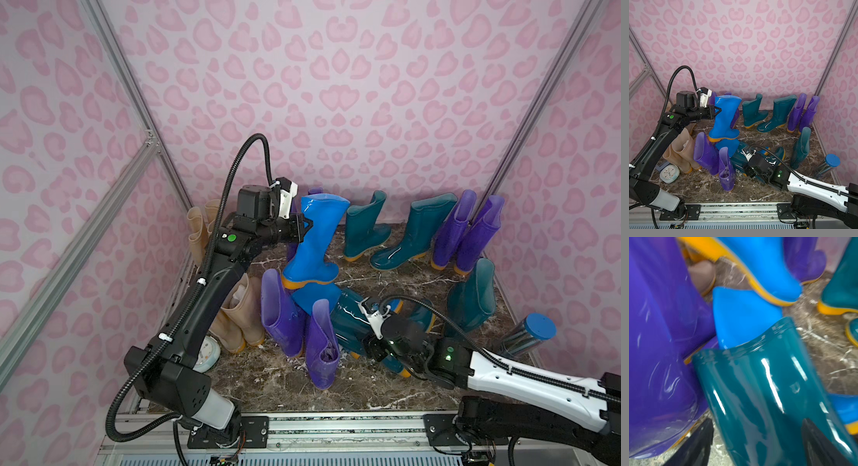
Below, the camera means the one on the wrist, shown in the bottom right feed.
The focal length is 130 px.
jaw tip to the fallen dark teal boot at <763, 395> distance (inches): 3
